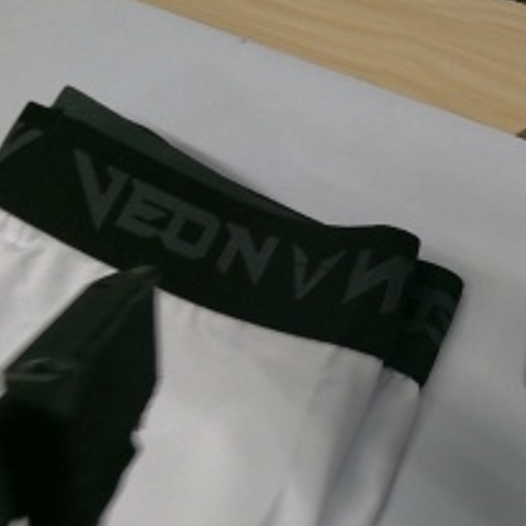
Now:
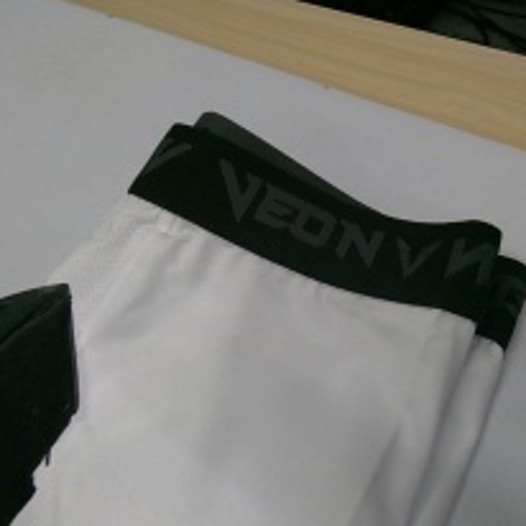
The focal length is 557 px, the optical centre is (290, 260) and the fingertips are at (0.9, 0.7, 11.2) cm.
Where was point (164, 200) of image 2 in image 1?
[11, 203]
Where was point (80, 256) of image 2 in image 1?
out of view
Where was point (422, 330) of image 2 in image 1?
[313, 372]
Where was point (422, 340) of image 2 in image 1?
[312, 386]
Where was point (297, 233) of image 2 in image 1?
[170, 243]
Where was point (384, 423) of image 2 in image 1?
[262, 491]
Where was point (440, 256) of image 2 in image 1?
[341, 273]
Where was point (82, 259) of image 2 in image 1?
out of view
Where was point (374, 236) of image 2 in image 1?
[265, 243]
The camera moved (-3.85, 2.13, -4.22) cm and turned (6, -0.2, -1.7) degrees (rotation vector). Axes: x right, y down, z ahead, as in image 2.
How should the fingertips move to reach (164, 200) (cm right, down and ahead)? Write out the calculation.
Same point in image 1: (11, 203)
Lens distortion: small
Without the rotation = (11, 203) rotated by (-6, 0.2, 1.7) degrees = (16, 253)
Shift in x = 16 − 164 = -148 px
Pixels from centre = 16 − 290 = -274 px
Depth = (focal length × move right − pixels from centre × move ahead) ÷ shift = (557 × (-3.85) − (-274) × (-4.22)) ÷ (-148) = (-2144.45 − 1156.28) ÷ (-148) = -3300.73 ÷ (-148) = 22.3 cm
Right of the camera = (x − centre x) × depth ÷ focal length = (164 − 290) × 22.3 ÷ 557 = -5.0 cm
Down from the camera = (y − centre y) × depth ÷ focal length = (200 − 260) × 22.3 ÷ 557 = -2.4 cm
From the fingertips = (right, down, depth) − fingertips = (-5.0, -2.4, 22.3) − (0.9, 0.7, 11.2) = (-5.9, -3.1, 11.1) cm
Would closing now pinch that exact spot? no
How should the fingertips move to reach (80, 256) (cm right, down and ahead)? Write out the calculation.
Same point in image 1: out of view, so can't triangulate
Estimated depth ≈ 24.5 cm
Right of the camera = (x − centre x) × depth ÷ focal length = (80 − 290) × 24.5 ÷ 557 = -9.2 cm
Down from the camera = (y − centre y) × depth ÷ focal length = (256 − 260) × 24.5 ÷ 557 = -0.2 cm
From the fingertips = (right, down, depth) − fingertips = (-9.2, -0.2, 24.5) − (0.9, 0.7, 11.2) = (-10.1, -0.9, 13.3) cm
Would closing now pinch that exact spot? no
